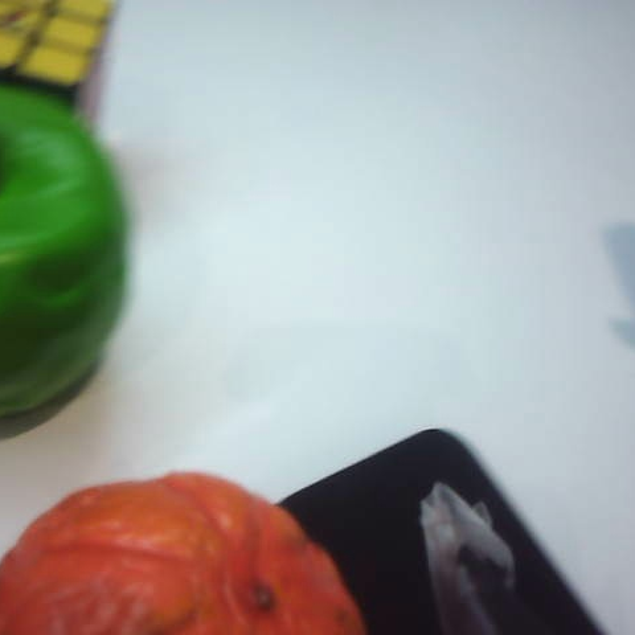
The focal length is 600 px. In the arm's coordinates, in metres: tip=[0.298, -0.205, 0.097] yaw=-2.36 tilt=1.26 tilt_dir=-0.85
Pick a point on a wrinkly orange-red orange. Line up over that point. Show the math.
Wrinkly orange-red orange: at (176, 554)
Spot straight below the gripper: (201, 559)
Offset right in the image ~ -0.005 m
Offset up in the image ~ -0.004 m
Image right, in the arm's axes = (cos(yaw), sin(yaw)) = (cos(-2.36), sin(-2.36)) = (-0.710, -0.704)
Image up, in the arm's axes = (-sin(yaw), cos(yaw)) = (0.704, -0.710)
Move = offset right * image right + offset up * image up = -0.005 * (-0.710, -0.704) + (-0.004) * (0.704, -0.710) = (0.001, 0.006) m
Target = tip + move = (0.298, -0.205) + (0.001, 0.006) = (0.299, -0.199) m
Distance to move = sqrt(0.001**2 + 0.006**2) = 0.006 m
Lined up to begin with (within 0.02 m)? 0.006 < 0.02, so yes
